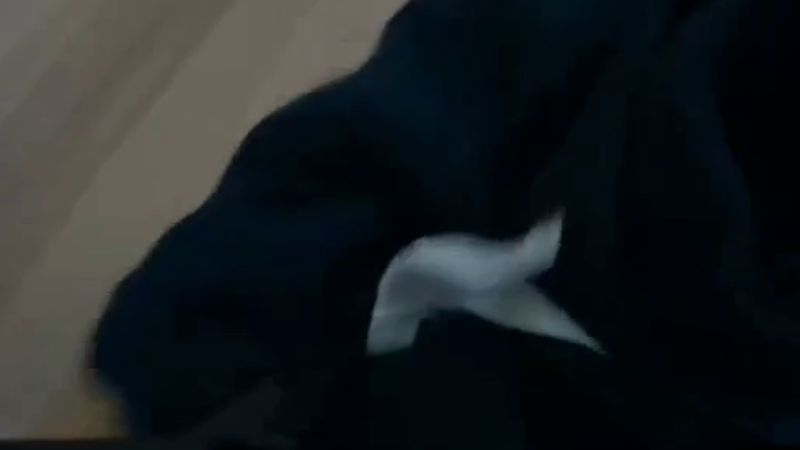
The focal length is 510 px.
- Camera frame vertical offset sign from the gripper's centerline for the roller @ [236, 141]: Not in frame.
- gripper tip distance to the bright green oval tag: Not found.
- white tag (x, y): [461, 273]
